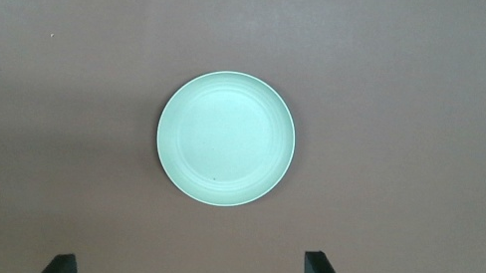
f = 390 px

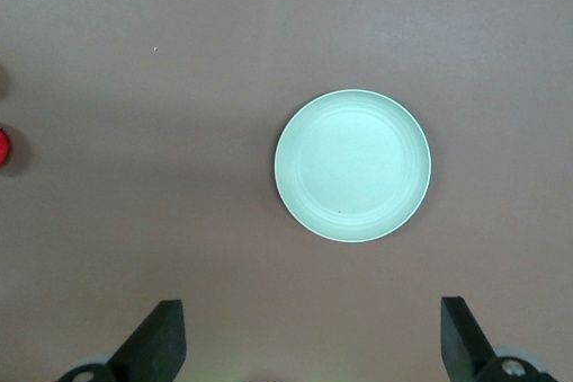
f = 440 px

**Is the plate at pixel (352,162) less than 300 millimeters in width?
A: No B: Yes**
B

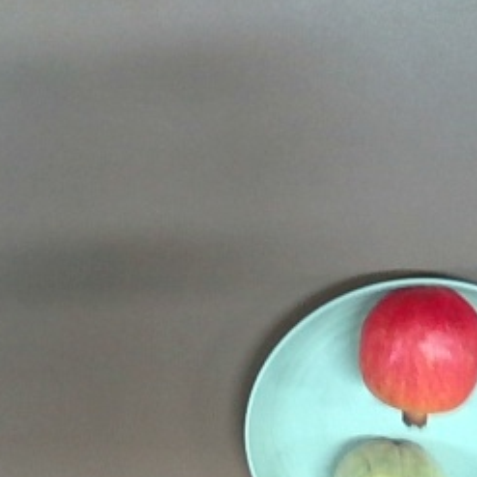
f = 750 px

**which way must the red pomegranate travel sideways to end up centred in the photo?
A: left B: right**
A

